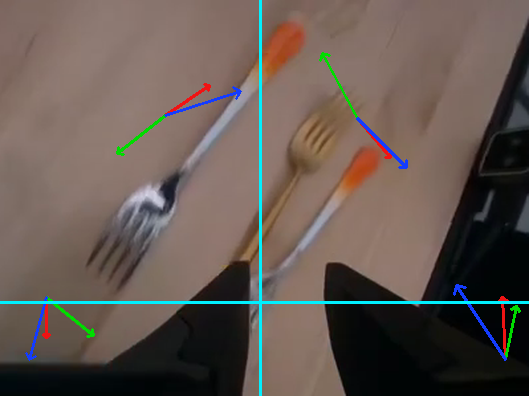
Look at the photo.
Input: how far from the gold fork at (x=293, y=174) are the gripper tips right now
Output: approximately 7.0 in
